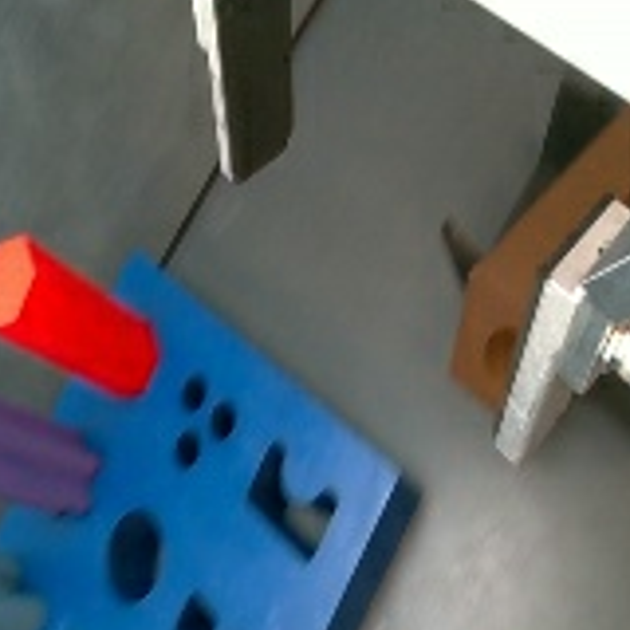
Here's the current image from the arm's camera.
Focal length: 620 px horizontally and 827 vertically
> Now find how far the spot at pixel (x=84, y=411) is from the spot at pixel (x=364, y=37). [millimeters]
~282mm
> How far is the spot at pixel (x=360, y=336) from the spot at pixel (x=139, y=509)? [millimeters]
~161mm
> How much distance separates the camera from the spot at pixel (x=525, y=151)? [millimeters]
~391mm
> What is the distance between the camera and the spot at pixel (x=84, y=411)? [millimeters]
~415mm
> Need depth of the spot at pixel (x=25, y=305) from the camera. [millimeters]
~317mm
> Which has more distance from the camera: the spot at pixel (x=364, y=37) or the spot at pixel (x=139, y=509)?
the spot at pixel (x=364, y=37)
